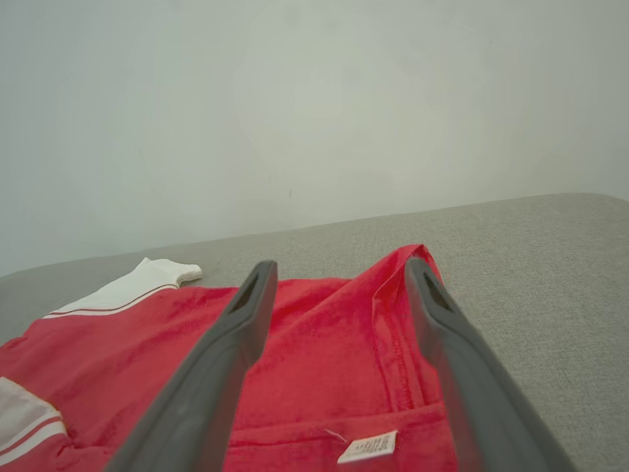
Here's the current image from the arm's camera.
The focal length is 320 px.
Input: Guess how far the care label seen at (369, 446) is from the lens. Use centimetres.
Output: From the lens, the care label seen at (369, 446) is about 15.1 centimetres away.
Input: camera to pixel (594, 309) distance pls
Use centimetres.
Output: In this image, the depth of pixel (594, 309) is roughly 21.2 centimetres.
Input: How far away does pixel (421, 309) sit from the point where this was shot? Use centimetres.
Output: Pixel (421, 309) has a depth from the camera of 8.4 centimetres.
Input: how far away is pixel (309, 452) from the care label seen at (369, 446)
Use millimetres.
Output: The real-world distance between the care label seen at (369, 446) and pixel (309, 452) is approximately 37 millimetres.
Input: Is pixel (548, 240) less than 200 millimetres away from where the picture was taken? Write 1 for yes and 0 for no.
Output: 0
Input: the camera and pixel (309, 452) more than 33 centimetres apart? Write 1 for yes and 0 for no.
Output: 0
